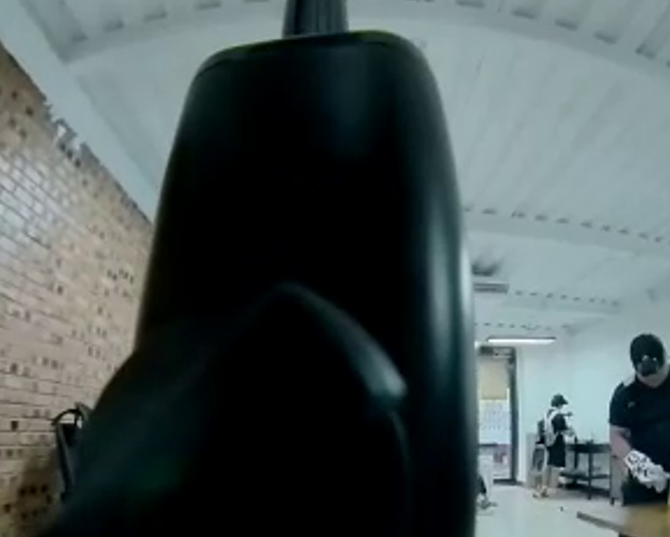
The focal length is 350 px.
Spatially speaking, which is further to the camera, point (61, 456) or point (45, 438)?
point (45, 438)

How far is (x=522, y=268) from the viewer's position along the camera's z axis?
364.2 cm

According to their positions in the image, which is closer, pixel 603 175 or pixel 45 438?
pixel 45 438

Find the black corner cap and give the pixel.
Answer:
(310, 431)

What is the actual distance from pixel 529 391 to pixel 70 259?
5648mm

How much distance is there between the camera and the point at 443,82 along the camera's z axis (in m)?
1.809

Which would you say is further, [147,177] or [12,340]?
[147,177]

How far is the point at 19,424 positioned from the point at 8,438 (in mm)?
79

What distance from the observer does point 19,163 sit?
1.117m

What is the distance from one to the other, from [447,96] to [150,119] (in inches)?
65.18

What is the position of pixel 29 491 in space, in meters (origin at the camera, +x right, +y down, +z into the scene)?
(-1.248, 0.823, 0.913)

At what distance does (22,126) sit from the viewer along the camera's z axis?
112.1 centimetres

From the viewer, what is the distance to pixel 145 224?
2142mm

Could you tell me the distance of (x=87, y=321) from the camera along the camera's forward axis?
4.934ft

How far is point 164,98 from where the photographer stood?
182.6 cm

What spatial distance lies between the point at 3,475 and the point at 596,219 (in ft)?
13.616

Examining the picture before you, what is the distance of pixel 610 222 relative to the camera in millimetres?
2750

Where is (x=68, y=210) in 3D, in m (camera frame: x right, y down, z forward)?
(-1.212, -0.337, 1.416)
